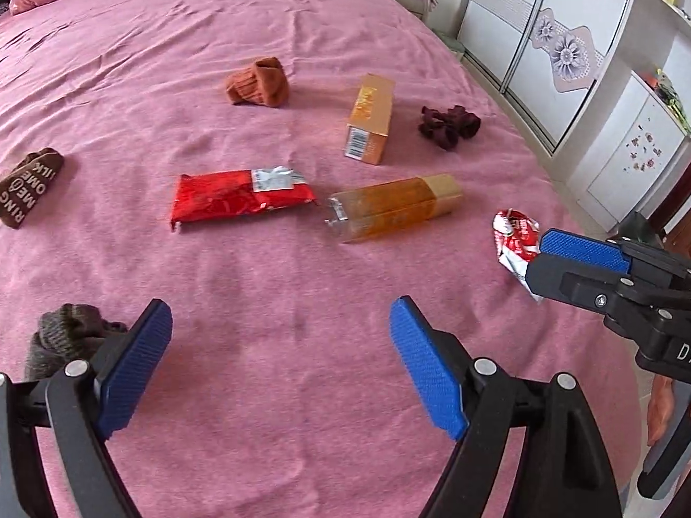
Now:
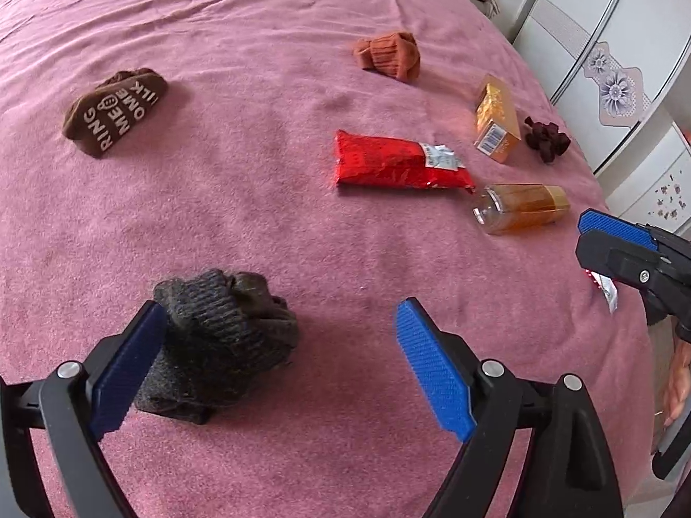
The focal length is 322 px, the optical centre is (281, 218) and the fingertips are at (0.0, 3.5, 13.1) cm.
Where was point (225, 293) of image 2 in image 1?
[62, 319]
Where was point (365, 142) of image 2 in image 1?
[196, 182]
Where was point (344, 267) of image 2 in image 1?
[176, 294]
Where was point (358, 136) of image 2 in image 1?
[195, 177]
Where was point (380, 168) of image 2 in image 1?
[207, 203]
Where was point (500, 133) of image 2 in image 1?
[363, 135]
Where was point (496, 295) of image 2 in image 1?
[345, 306]
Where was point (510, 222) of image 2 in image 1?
[364, 227]
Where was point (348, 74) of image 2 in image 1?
[217, 113]
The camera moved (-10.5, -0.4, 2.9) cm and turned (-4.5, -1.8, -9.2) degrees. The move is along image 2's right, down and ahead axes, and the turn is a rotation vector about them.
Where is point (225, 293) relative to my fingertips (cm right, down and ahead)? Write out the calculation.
In image 1: (62, 319)
Lens distortion: too large to triangulate
Estimated depth ≈ 12.4 cm
Right of the camera = (x - centre x) * depth / focal length = (225 - 281) * 12.4 / 322 = -2.2 cm
Down from the camera = (y - centre y) * depth / focal length = (293 - 218) * 12.4 / 322 = 2.9 cm
From the fingertips = (right, down, depth) - fingertips = (-2.2, 2.9, 12.4) - (0.0, 3.5, 13.1) = (-2.2, -0.6, -0.7) cm
Between the fingers? maybe
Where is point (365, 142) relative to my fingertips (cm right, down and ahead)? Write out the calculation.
In image 1: (196, 182)
Lens distortion: small
Without the rotation = (196, 182) rotated by (4.5, 1.8, 9.2) degrees = (215, 144)
Shift in x = 215 - 365 = -150 px
Pixels from centre = 215 - 281 = -66 px
Depth = (focal length * move right - pixels from centre * move ahead) / shift = (322 * (-10.5) - (-66) * 2.9) / (-150) = (-3381 - (-191.4)) / (-150) = -3189.6 / (-150) = 21.3 cm
Right of the camera ≈ 5.9 cm
Down from the camera ≈ -5.3 cm
From the fingertips = (right, down, depth) - fingertips = (5.9, -5.3, 21.3) - (0.0, 3.5, 13.1) = (5.9, -8.8, 8.2) cm
Between the fingers? no
